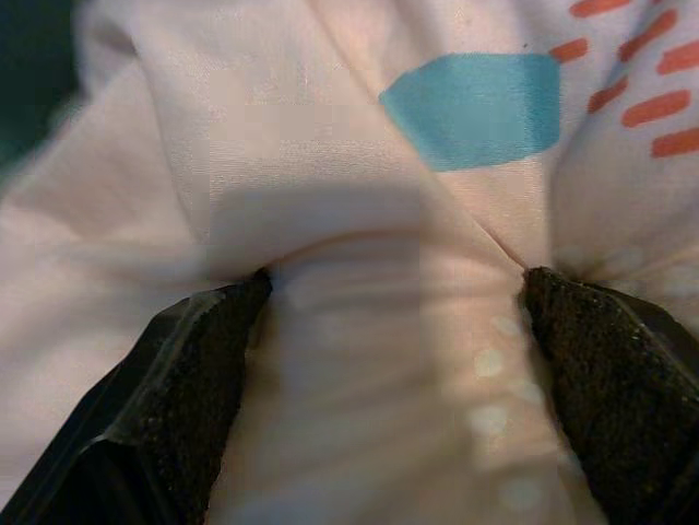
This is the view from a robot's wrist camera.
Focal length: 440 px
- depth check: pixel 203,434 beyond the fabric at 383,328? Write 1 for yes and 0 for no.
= 0
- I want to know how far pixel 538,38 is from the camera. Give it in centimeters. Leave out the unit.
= 9.3
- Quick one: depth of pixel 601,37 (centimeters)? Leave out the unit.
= 9.0
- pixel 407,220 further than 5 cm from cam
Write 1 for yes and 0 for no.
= 1
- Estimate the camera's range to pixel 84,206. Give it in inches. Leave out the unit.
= 4.1
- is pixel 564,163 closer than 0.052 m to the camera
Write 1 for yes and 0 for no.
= 0
